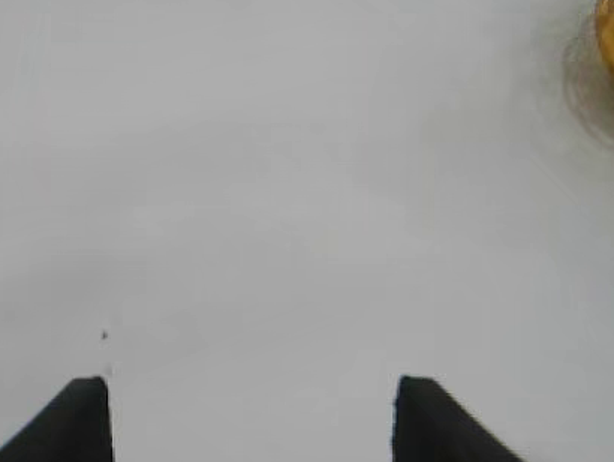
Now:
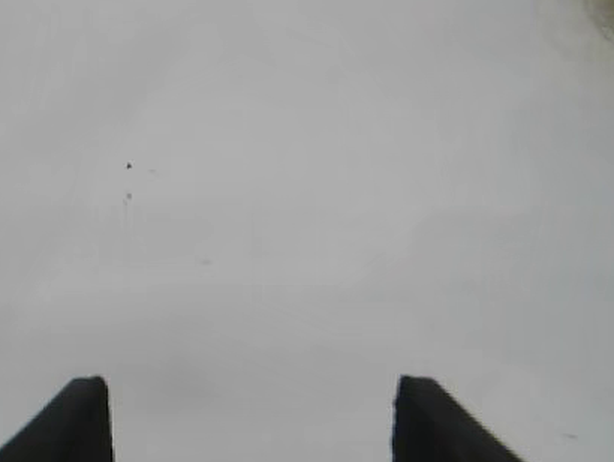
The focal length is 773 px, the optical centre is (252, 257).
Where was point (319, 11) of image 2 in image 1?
[283, 132]
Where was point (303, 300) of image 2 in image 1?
out of view
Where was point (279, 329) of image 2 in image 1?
out of view
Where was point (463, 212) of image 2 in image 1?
[463, 365]
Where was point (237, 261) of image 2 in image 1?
[229, 450]
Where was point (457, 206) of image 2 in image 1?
[456, 358]
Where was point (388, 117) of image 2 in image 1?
[371, 257]
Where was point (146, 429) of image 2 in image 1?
out of view
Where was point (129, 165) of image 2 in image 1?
[101, 344]
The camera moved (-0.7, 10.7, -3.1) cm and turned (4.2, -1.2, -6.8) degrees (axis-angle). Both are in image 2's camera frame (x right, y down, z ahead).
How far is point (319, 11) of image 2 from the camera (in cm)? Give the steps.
Match in image 1: (283, 132)
Lens distortion: small
Corrected for the turn = (283, 132) rotated by (-4.2, 1.2, 6.8) degrees = (310, 195)
Parallax in y = 195 - 11 = 184 px
Pixels from centre = 195 - 257 = -62 px
Depth = (focal length * move down - pixels from centre * move ahead) / parallax = (773 * 10.7 - (-62) * (-3.1)) / 184 = (8271.1 - 192.2) / 184 = 8078.9 / 184 = 43.9 cm
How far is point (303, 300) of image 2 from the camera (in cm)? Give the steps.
Match in image 1: out of view, so can't triangulate
Depth: about 35.6 cm
